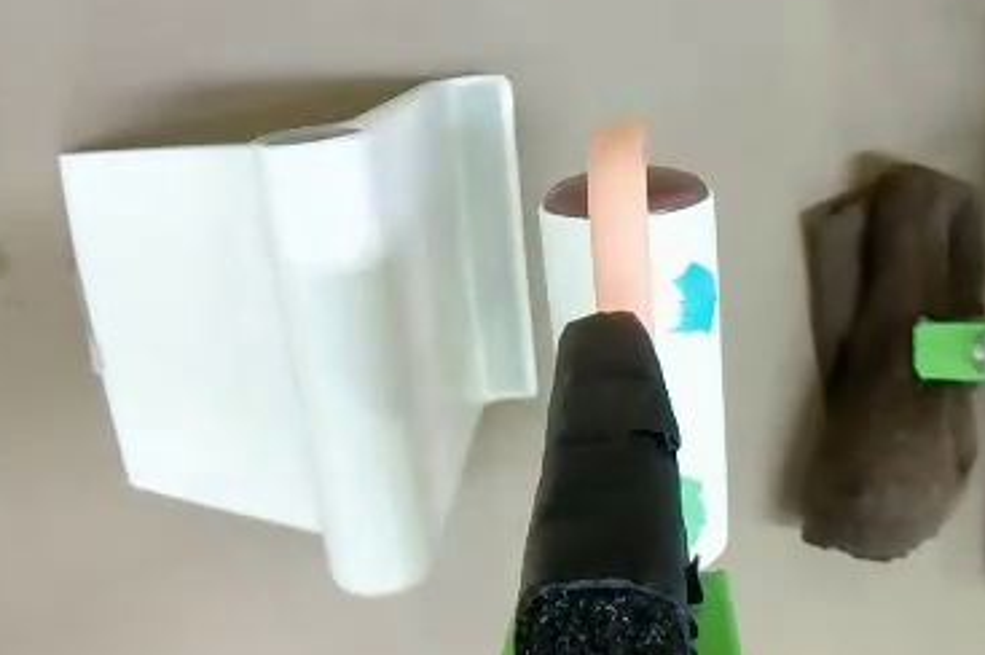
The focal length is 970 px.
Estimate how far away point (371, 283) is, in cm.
20.5
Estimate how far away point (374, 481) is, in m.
0.220
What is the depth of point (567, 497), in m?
0.123
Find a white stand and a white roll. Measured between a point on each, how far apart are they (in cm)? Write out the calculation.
White stand: pixel (309, 315), depth ~ 20.3 cm
White roll: pixel (685, 221), depth ~ 21.1 cm
Offset in the image plane ~ 8.4 cm
Depth offset = 21.1 - 20.3 = 0.8 cm
Total distance = sqrt(offset in the image plane**2 + depth offset**2) = sqrt(8.4**2 + 0.8**2) = 8.4 cm
